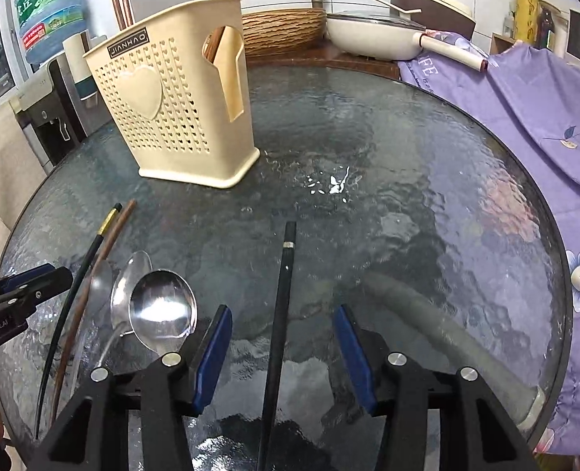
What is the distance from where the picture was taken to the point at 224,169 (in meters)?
0.207

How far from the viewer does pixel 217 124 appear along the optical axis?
174mm

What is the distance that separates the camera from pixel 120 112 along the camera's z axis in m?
0.182

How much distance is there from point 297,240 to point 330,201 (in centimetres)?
4.6

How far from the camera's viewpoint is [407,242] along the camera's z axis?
0.556ft

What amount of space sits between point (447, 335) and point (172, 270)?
187mm

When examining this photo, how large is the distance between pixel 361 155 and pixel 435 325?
174 mm

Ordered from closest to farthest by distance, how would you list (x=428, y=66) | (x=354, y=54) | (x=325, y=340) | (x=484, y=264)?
(x=325, y=340) < (x=484, y=264) < (x=428, y=66) < (x=354, y=54)

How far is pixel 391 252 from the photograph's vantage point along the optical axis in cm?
16.5

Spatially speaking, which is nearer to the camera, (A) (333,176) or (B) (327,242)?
(B) (327,242)

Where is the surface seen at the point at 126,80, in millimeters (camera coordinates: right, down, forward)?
(-131, -127, 147)

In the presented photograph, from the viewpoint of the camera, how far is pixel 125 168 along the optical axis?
270 millimetres

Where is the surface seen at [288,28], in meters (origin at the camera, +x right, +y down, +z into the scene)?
(0.001, -0.567, 0.530)

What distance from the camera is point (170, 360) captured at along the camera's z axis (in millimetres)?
69

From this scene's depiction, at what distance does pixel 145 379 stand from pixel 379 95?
445mm

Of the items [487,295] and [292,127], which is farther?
[292,127]

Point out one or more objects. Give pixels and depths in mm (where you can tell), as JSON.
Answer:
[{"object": "woven basin", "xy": [283, 25], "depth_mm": 521}, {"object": "white pan", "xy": [375, 33], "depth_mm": 457}, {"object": "purple flowered cloth", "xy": [553, 112]}]

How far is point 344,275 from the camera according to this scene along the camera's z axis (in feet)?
0.515
